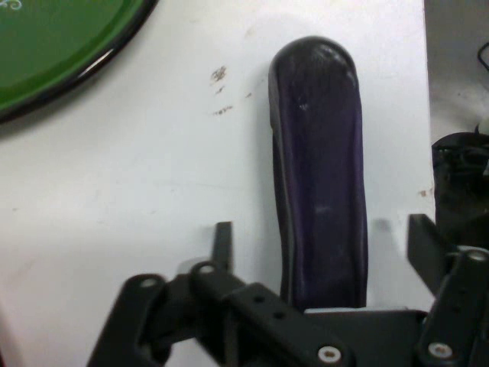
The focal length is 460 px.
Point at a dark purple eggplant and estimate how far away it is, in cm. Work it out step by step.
Pixel: (321, 167)
Edge pixels: (274, 175), (363, 170)
Size in the image = √((363 − 274)² + (175 − 170)²) = 89 px
Real size ≈ 3.9 cm
Distance from the camera = focal length × real size / size in the image = 460 × 3.9 / 89 = 20.2 cm
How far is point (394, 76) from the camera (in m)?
0.235
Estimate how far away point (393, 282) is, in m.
0.206
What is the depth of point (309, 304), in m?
0.187
